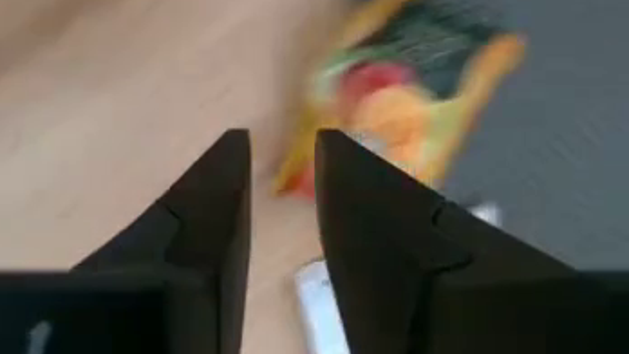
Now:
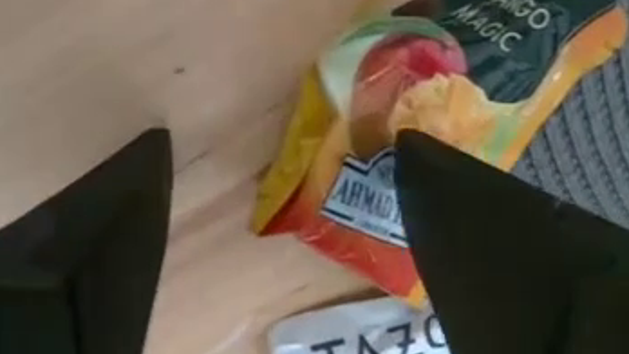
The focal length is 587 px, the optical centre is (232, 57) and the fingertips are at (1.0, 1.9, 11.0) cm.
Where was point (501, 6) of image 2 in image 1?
[420, 41]
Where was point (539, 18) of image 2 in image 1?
[448, 45]
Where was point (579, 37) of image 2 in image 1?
[484, 53]
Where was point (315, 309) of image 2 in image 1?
[322, 260]
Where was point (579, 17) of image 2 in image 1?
[481, 40]
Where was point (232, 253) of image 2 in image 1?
[264, 214]
